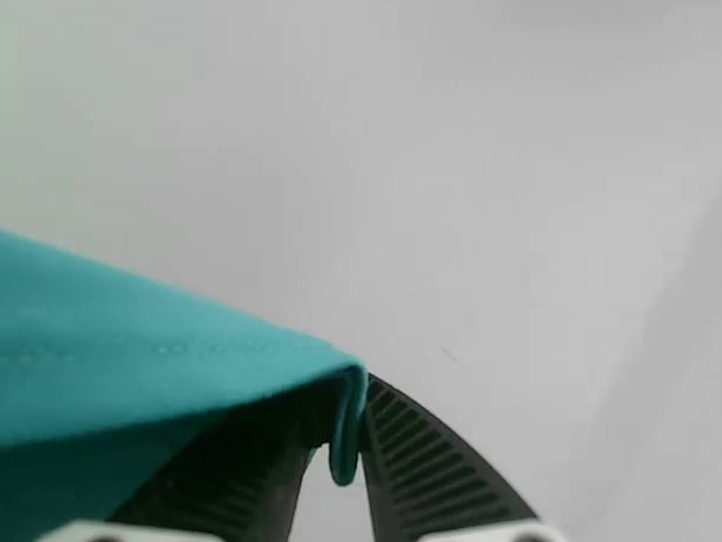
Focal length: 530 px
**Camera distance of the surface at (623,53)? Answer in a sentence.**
From where the picture was taken, the surface at (623,53) is about 54.7 centimeters away.

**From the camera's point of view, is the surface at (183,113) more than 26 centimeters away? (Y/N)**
Y

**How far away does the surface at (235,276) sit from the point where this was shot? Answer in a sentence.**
The scene depth at the surface at (235,276) is 50.9 centimeters.

